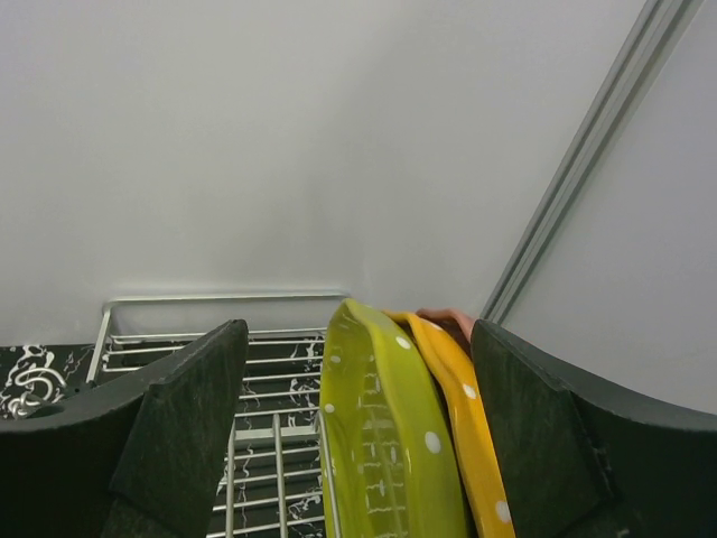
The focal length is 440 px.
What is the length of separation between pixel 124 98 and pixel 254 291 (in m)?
0.263

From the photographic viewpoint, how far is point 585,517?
0.246 feet

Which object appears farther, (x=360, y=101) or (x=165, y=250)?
(x=165, y=250)

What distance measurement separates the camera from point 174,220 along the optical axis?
0.461 metres

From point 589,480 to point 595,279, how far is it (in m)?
0.463

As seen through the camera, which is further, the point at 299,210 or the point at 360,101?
the point at 299,210

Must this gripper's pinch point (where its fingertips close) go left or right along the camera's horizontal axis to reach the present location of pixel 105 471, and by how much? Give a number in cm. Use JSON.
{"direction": "left", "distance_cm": 3.9}

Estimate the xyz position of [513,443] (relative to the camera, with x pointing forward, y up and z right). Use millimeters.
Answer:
(109, -42, 38)

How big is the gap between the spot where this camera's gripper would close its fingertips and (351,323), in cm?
8.8

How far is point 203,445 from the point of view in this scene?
4.28 inches

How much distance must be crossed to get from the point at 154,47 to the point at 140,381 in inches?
13.67

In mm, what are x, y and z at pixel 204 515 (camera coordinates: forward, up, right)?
(110, -61, -40)

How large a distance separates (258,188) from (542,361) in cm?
39.8

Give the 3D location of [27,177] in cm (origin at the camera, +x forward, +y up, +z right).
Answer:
(39.9, 8.9, -30.9)

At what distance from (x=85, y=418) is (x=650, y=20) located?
0.509 metres

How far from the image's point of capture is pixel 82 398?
0.274 ft

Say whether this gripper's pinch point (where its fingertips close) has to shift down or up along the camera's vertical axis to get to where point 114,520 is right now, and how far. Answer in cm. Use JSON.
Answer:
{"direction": "down", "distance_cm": 2.2}

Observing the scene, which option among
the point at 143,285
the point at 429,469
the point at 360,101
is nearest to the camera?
the point at 429,469

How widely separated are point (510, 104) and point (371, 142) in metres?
0.145

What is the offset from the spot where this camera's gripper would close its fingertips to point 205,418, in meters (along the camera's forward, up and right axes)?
(-0.039, -0.017, -0.038)

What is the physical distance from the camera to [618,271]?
1.477ft

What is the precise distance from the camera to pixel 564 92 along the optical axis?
0.439 m

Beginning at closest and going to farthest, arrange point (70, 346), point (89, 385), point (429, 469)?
point (429, 469) < point (89, 385) < point (70, 346)

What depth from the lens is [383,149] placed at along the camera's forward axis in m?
0.450

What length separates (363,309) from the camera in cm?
21.2

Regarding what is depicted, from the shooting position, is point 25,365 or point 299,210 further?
point 25,365

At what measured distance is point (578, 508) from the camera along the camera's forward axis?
77mm
